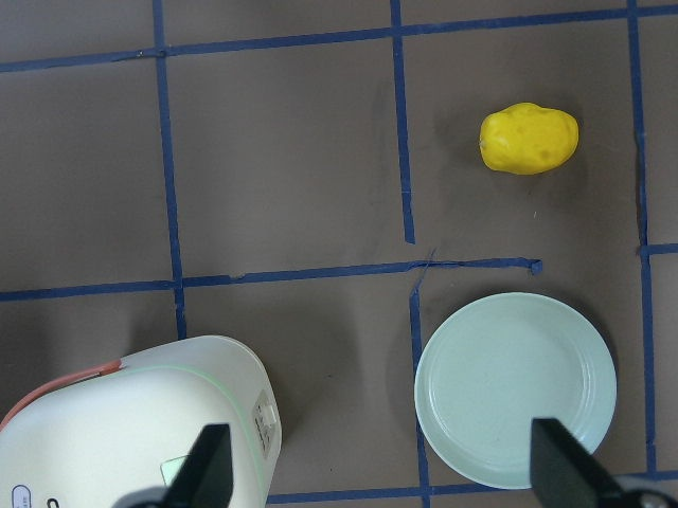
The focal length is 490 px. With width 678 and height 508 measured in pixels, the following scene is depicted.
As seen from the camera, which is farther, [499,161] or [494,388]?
[494,388]

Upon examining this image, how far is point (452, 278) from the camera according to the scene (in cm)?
51.3

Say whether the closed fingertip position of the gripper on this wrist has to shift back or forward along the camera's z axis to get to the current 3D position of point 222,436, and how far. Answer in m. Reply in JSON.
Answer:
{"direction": "back", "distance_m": 0.023}

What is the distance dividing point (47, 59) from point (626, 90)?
23.58 inches

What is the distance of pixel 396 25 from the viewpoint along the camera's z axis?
501 mm

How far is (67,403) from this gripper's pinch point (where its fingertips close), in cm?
28.4

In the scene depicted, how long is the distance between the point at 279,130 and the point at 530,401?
382 millimetres

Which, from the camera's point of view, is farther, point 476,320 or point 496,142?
point 476,320

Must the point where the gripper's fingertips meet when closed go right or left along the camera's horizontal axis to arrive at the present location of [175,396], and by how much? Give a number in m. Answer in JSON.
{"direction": "left", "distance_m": 0.128}

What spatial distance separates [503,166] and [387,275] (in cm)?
15.7

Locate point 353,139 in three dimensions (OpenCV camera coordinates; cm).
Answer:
(1.3, -12.0, 50.8)

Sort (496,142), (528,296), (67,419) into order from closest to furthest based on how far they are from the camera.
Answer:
(67,419) < (496,142) < (528,296)

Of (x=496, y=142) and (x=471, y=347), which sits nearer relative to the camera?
(x=496, y=142)

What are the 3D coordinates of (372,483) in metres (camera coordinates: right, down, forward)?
(0.034, 0.243, 0.525)

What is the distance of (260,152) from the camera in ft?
1.676

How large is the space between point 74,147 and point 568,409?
1.906ft

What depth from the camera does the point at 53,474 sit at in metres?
0.340

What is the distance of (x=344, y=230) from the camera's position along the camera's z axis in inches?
20.19

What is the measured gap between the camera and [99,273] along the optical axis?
1.707ft

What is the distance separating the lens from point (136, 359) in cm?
41.9

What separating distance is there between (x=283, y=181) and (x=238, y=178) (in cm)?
4.7

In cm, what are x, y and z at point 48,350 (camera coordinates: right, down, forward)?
(-31.3, 10.2, 52.5)

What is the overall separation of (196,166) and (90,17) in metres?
0.190

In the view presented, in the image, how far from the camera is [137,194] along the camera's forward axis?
515 millimetres

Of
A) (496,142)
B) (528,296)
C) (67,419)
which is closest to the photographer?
(67,419)

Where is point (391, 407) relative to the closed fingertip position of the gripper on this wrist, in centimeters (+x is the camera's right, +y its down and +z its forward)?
(4.2, 10.4, 36.0)

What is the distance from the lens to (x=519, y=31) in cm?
49.8
